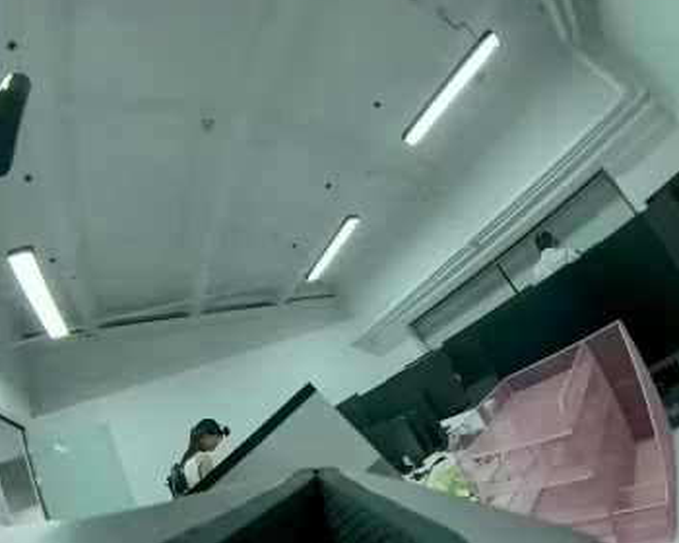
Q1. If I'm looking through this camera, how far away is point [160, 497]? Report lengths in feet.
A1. 7.2

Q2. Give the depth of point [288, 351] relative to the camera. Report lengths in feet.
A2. 13.4

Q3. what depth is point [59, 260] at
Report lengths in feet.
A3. 7.1

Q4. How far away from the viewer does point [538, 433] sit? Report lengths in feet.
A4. 1.2

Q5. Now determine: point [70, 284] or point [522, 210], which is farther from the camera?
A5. point [522, 210]

